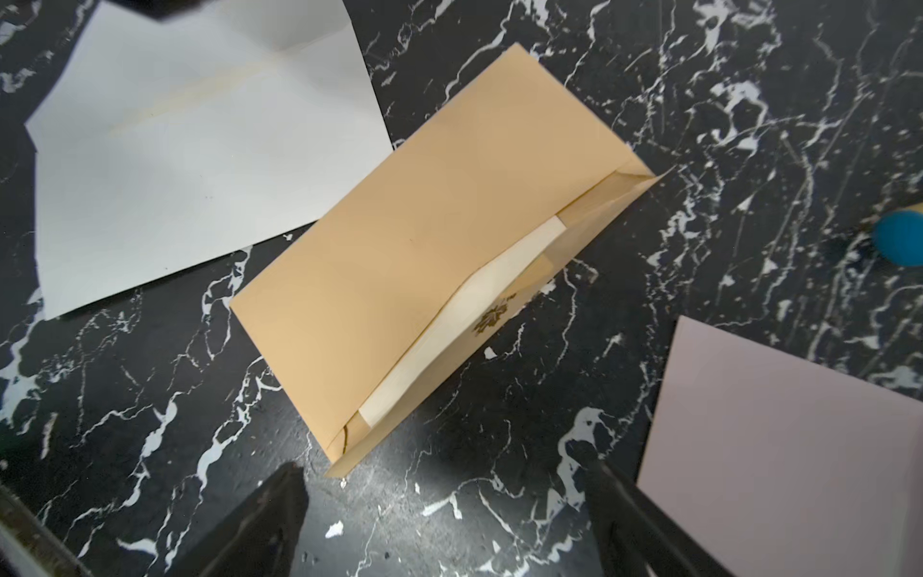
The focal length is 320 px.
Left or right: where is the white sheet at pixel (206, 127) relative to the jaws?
Left, I think.

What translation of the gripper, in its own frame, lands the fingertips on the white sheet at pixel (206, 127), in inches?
You'd move 6in left, 3in up and 6in forward.

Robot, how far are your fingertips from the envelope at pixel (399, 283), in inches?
The envelope at pixel (399, 283) is 4in away.

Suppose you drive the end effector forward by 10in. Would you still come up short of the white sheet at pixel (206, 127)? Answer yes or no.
No.

